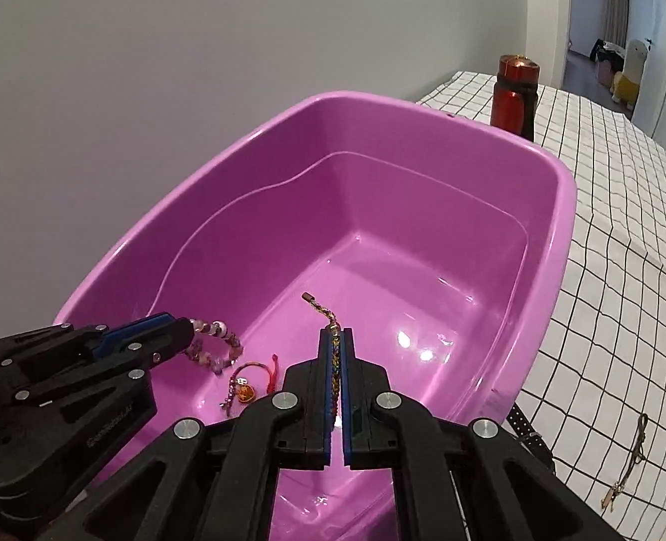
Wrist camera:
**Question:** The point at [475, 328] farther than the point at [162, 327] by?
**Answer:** Approx. 15.2 centimeters

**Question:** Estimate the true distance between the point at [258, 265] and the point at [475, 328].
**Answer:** Approx. 23.5 centimeters

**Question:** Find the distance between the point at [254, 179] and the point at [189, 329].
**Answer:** Approx. 15.5 centimeters

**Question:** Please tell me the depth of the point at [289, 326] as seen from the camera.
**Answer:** Approx. 33.7 centimeters

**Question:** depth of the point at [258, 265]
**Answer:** Approx. 31.2 centimeters

